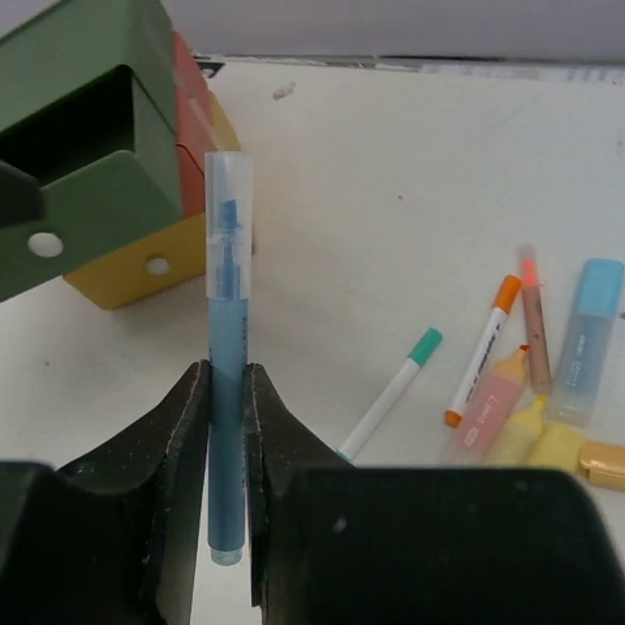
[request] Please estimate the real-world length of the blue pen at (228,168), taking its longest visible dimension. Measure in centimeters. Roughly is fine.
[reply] Around 12 cm, longest side.
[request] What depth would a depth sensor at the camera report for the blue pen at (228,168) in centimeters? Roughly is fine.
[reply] It's roughly 13 cm from the lens.
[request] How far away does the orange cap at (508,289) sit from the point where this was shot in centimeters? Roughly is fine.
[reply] The orange cap at (508,289) sits about 37 cm away.
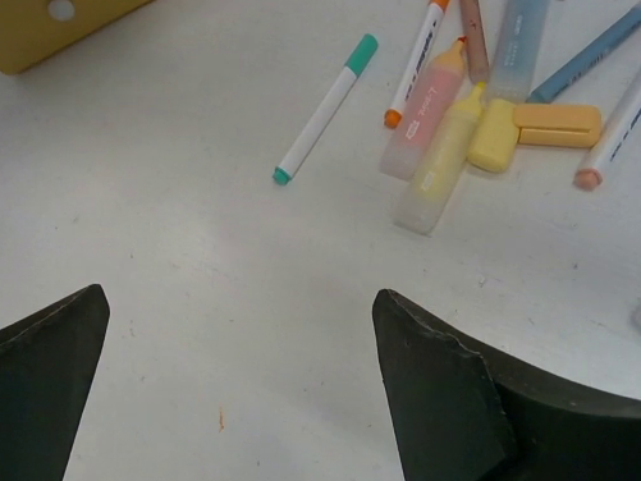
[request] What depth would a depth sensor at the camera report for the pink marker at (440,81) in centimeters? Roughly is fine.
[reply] It's roughly 31 cm from the lens.
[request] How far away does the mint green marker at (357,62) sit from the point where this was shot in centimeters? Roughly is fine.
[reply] The mint green marker at (357,62) sits about 35 cm away.
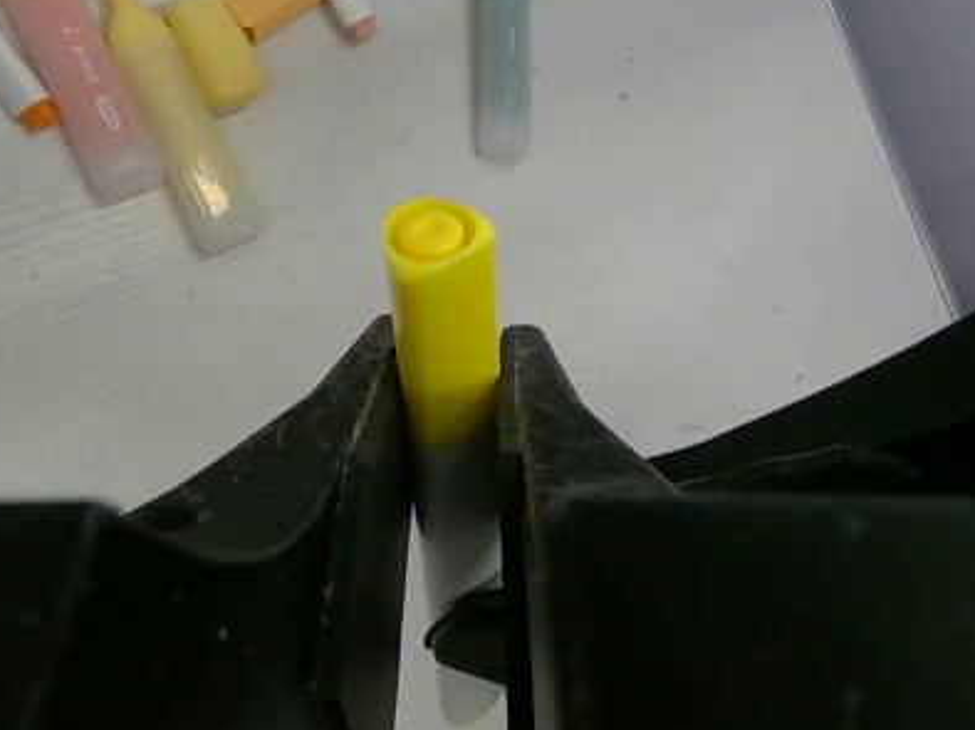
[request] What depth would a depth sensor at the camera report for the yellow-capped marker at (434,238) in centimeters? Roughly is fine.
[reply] It's roughly 11 cm from the lens.
